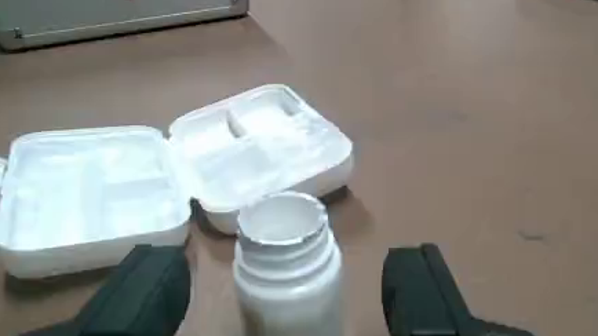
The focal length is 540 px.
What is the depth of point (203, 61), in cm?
46.1
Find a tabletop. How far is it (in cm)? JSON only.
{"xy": [539, 143], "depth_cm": 29.7}
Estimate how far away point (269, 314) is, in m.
0.150
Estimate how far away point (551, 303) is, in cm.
19.0
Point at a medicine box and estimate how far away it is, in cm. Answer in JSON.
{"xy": [159, 176], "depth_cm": 25.9}
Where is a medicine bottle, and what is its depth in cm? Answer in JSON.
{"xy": [284, 288], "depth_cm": 14.9}
